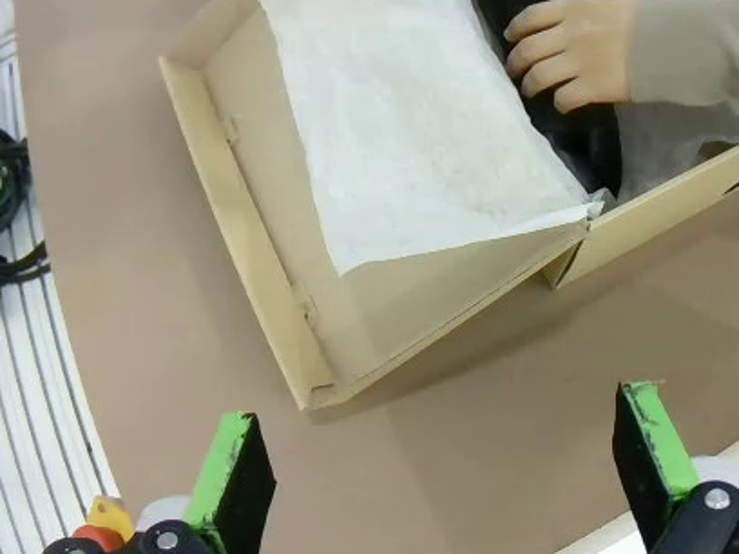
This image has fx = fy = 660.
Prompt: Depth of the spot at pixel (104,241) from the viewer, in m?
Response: Around 0.738 m.

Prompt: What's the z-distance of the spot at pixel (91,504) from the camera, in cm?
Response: It's about 91.4 cm away.

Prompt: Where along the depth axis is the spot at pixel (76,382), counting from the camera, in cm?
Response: Roughly 100.4 cm from the viewpoint.

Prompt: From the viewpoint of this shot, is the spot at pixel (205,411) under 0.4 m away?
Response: no

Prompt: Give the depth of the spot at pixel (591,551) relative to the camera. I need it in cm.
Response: It's about 40.0 cm away.

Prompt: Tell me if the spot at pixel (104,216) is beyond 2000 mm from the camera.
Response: no

